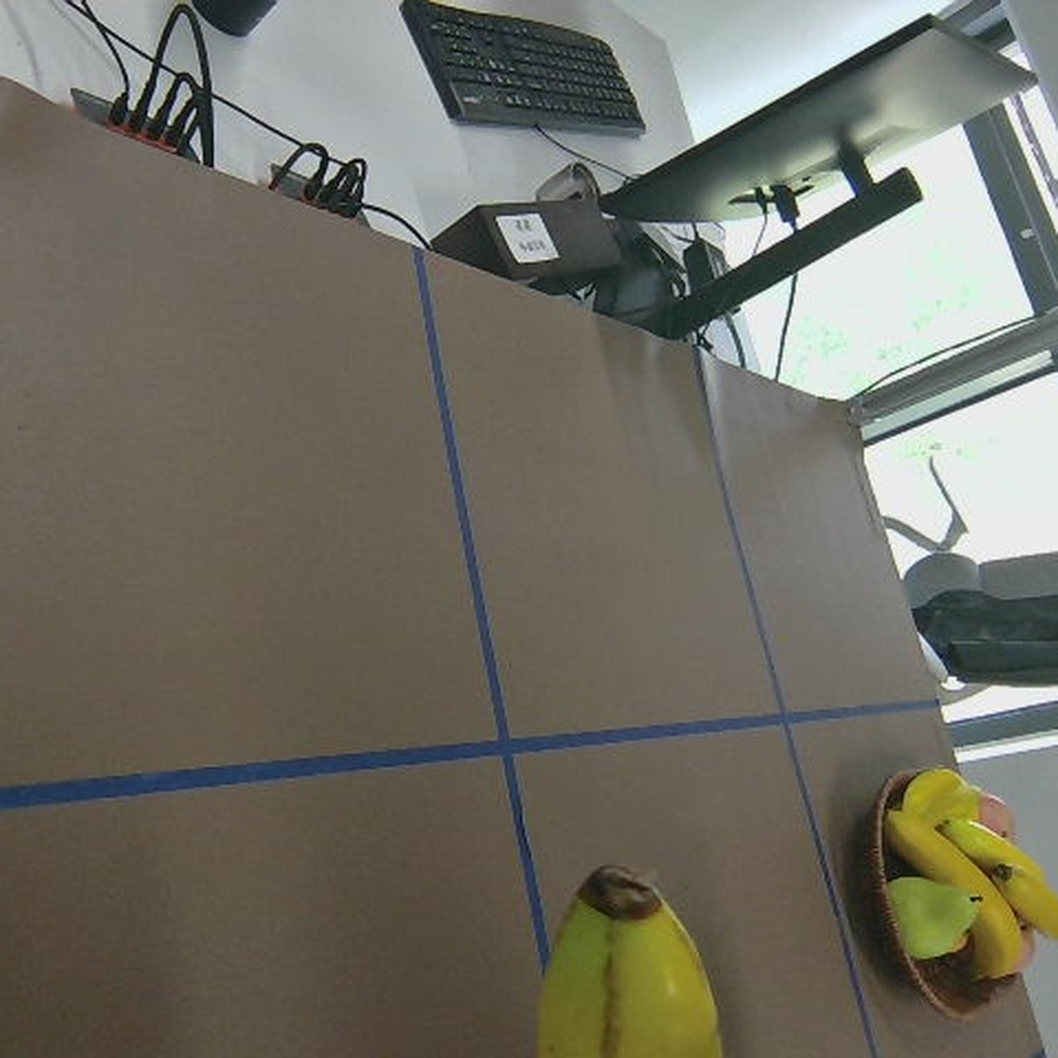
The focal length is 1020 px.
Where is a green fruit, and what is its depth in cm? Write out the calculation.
Pixel: (933, 913)
Endpoints: (933, 882), (933, 957)
Size in the image = 957 - 882 = 75 px
Real size ≈ 6.5 cm
Distance from the camera = focal length · real size / size in the image = 1020 · 6.5 / 75 = 88.4 cm
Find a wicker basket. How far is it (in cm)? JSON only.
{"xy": [942, 979], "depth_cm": 97.4}
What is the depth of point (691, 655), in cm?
89.2
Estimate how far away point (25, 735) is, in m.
0.473
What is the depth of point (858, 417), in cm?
134.6
